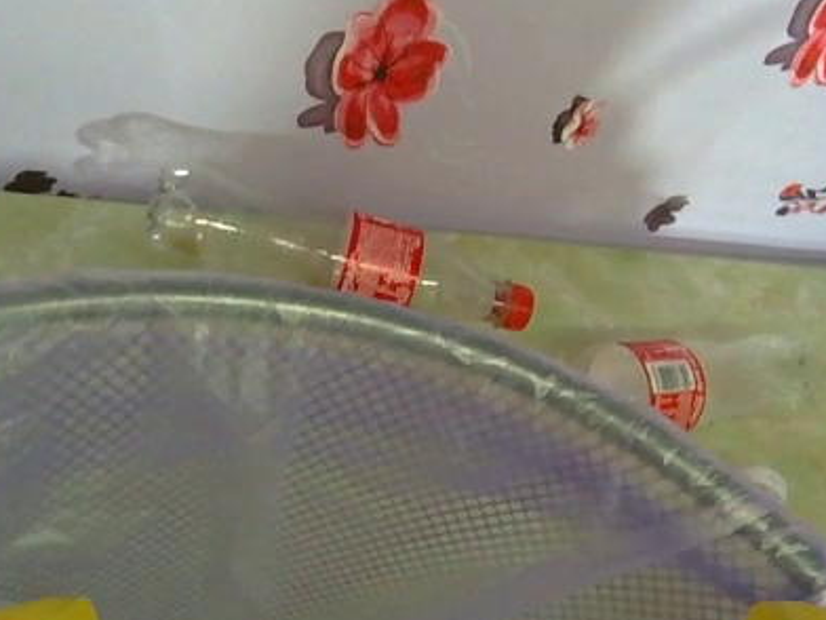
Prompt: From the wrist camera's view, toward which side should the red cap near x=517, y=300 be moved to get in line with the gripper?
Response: left

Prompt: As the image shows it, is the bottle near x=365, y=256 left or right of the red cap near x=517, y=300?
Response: left

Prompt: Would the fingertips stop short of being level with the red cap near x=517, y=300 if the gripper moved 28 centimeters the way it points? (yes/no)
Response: Yes.

